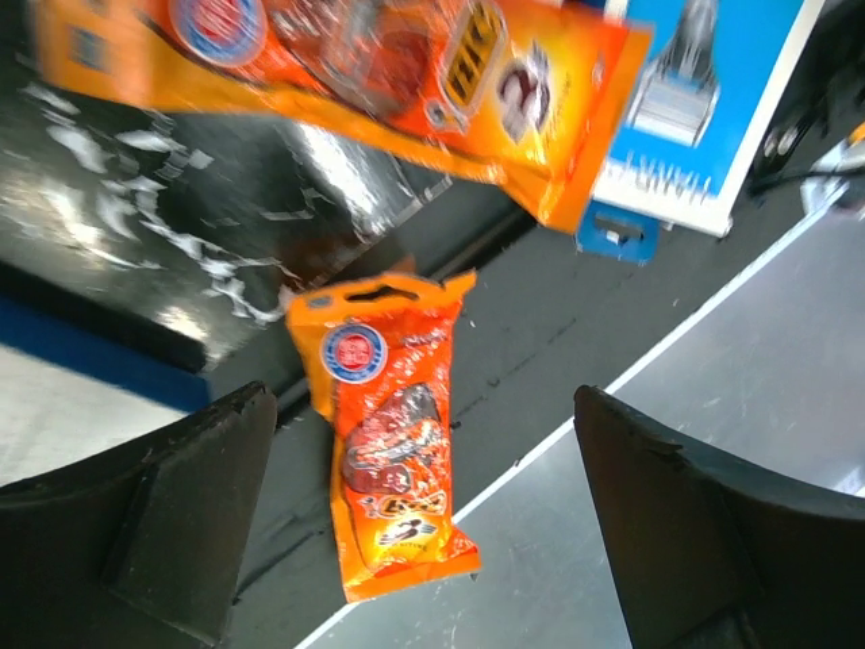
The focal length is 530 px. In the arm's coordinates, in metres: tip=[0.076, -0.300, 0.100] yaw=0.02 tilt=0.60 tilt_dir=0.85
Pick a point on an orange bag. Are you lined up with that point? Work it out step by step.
Orange bag: at (373, 344)
Going straight down, the gripper lands at: (355, 310)
Offset right in the picture: about 0.006 m
Offset up in the picture: about -0.015 m
Picture right, in the arm's axes = (cos(yaw), sin(yaw)) = (cos(0.02), sin(0.02)) = (1.000, 0.020)
Picture up, in the arm's axes = (-sin(yaw), cos(yaw)) = (-0.020, 1.000)
Move = offset right * picture right + offset up * picture up = 0.006 * (1.000, 0.020) + (-0.015) * (-0.020, 1.000) = (0.006, -0.015) m
Target = tip + move = (0.076, -0.300) + (0.006, -0.015) = (0.082, -0.315) m
Distance to move = sqrt(0.006^2 + (-0.015)^2) = 0.016 m
Lined up (within 0.02 m)? 0.016 < 0.02, so yes
